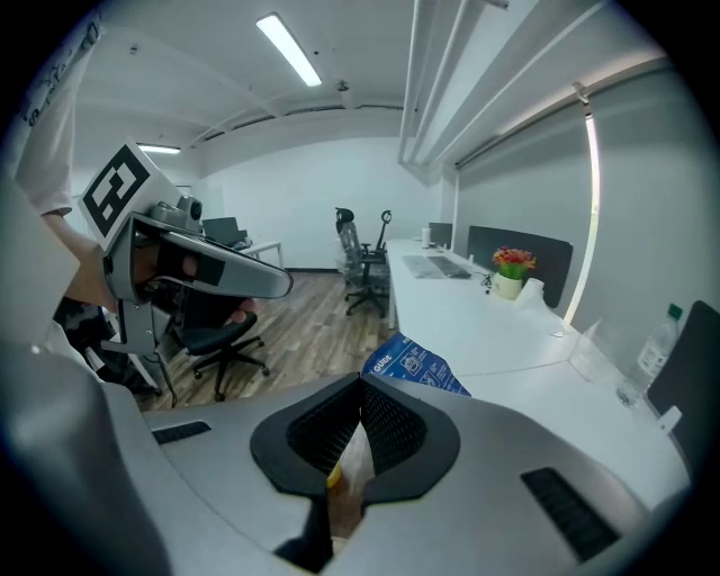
[request] Depth estimate for the spot at pixel (374, 297), please.
[reply] 2.03m
[request] In this picture, how far from the camera is the spot at pixel (386, 218)?
[reply] 2.36m
[request] Which is the closer of the two, the spot at pixel (501, 268) or the spot at pixel (225, 183)?
[reply] the spot at pixel (501, 268)
[request] Is it the spot at pixel (320, 374) or the spot at pixel (267, 186) that's closer to the camera?
[reply] the spot at pixel (320, 374)
[request] The spot at pixel (252, 230) is how far from the camera?
[reply] 3.15m
